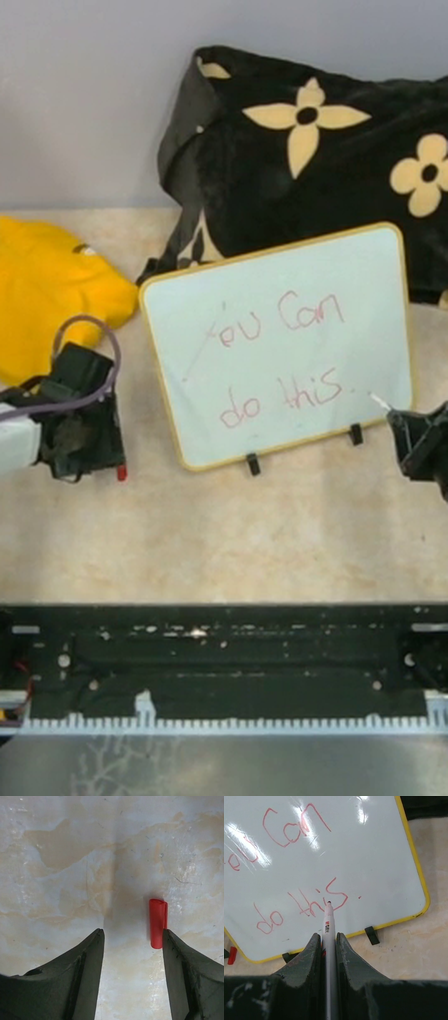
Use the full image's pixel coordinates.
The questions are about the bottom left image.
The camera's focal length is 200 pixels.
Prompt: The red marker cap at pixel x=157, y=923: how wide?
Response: Maybe 1.3 cm.

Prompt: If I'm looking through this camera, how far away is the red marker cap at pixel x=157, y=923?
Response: Looks like 15.6 cm.

